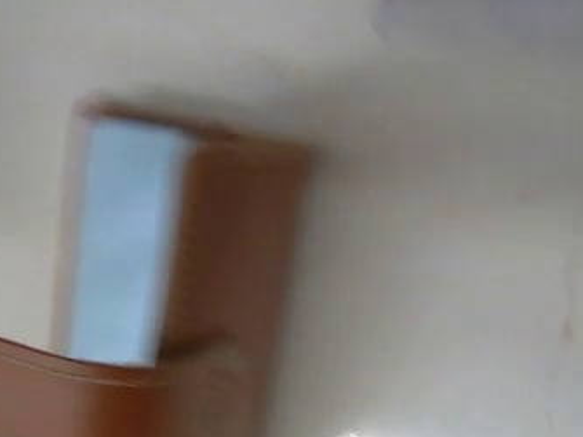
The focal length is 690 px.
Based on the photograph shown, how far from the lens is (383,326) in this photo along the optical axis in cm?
18.8

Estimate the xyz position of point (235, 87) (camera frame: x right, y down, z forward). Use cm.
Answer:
(-1.7, -3.8, 20.5)

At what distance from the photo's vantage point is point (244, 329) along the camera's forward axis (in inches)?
7.22

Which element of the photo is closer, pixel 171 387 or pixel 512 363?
pixel 171 387

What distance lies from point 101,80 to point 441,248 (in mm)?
125

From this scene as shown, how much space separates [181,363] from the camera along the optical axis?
0.488 ft

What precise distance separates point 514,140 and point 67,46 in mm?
151

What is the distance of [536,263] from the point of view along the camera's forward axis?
170 millimetres

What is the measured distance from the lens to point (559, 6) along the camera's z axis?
0.542ft

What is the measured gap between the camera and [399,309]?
18.6cm

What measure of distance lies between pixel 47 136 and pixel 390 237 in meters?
0.131

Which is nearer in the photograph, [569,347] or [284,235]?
[569,347]

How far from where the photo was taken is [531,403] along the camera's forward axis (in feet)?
0.563

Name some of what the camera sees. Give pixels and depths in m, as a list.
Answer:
- card holder (188, 275): 0.157 m

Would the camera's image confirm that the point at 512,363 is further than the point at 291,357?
No

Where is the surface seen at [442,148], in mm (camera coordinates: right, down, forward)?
(38, -17, 179)

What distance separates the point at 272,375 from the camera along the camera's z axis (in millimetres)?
204

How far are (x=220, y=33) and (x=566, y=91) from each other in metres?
0.098
